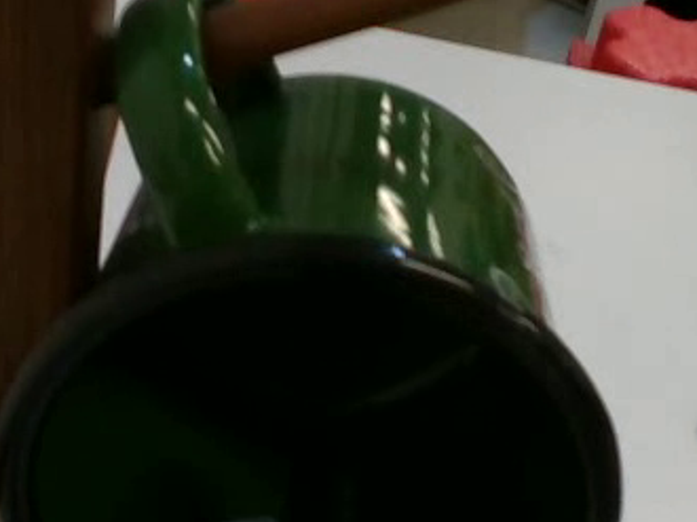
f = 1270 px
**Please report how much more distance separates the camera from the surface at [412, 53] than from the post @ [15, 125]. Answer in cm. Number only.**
61.5

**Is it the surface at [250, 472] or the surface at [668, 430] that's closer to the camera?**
surface at [250, 472]

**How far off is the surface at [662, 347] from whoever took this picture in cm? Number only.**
59.8

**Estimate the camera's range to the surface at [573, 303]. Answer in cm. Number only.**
61.5

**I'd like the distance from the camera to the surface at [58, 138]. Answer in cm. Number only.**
18.0

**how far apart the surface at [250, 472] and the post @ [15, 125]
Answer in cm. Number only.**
6.7

